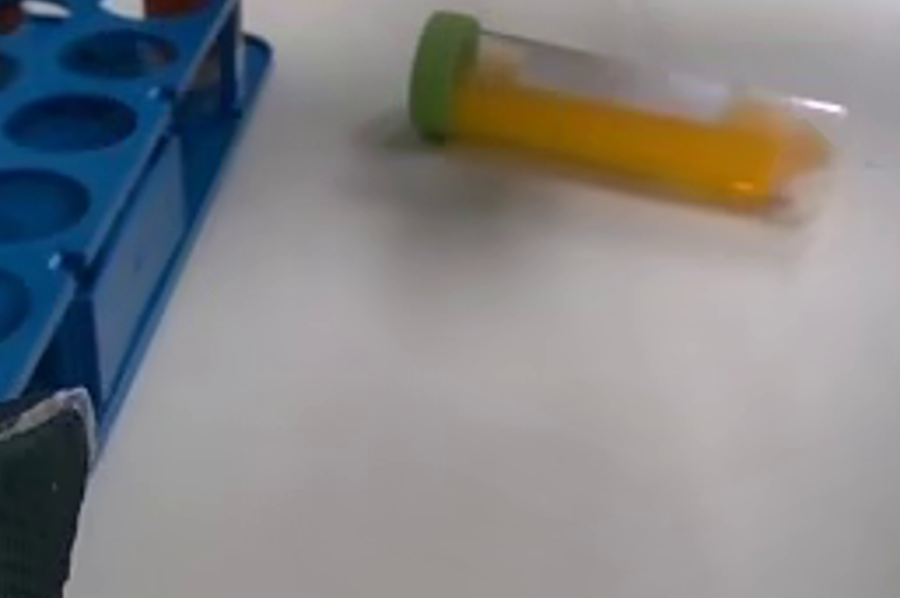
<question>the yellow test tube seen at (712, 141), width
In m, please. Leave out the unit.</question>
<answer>0.031</answer>
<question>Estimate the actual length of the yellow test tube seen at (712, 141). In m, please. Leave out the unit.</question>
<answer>0.110</answer>
